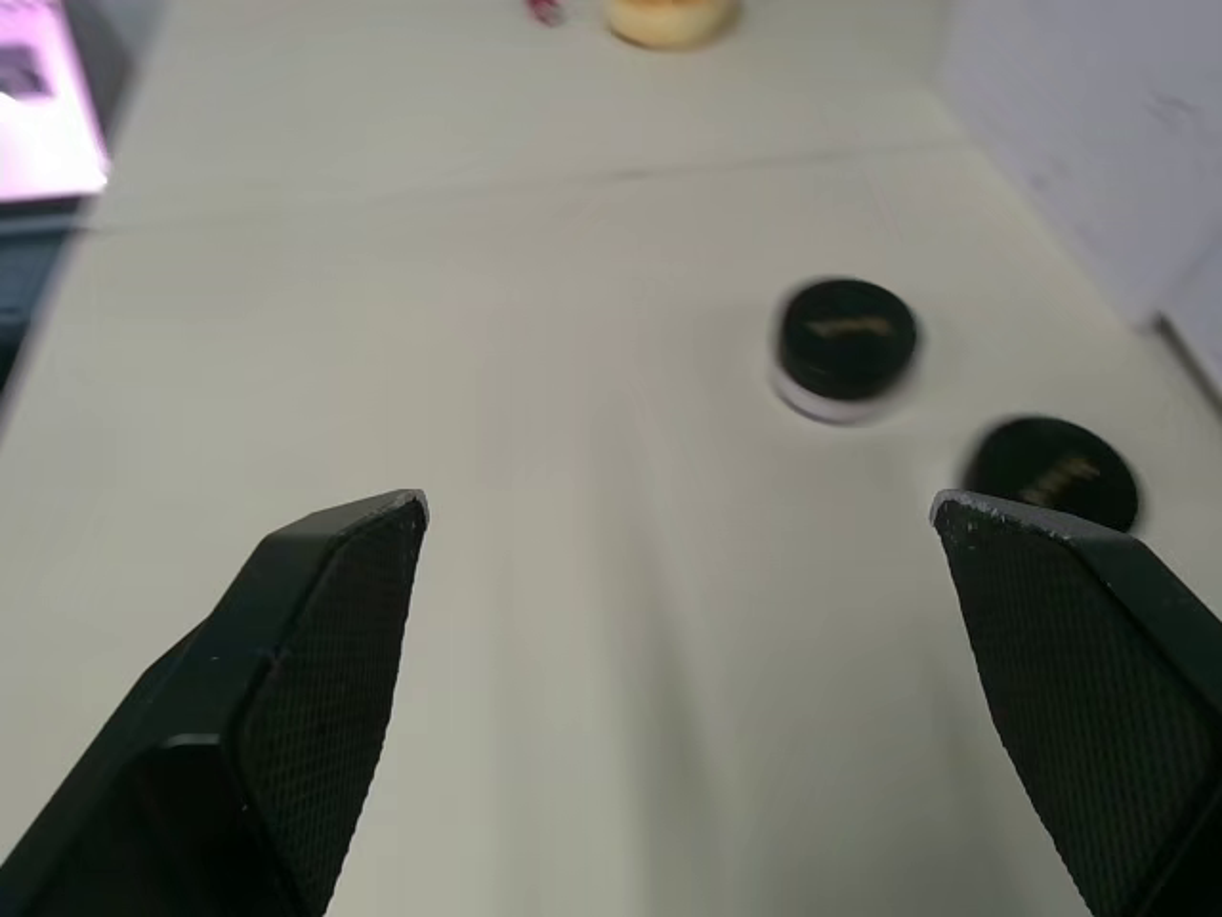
* **depth reading for the compacts (inches):** 10.5
* **the compacts grasp width (inches):** 1.9
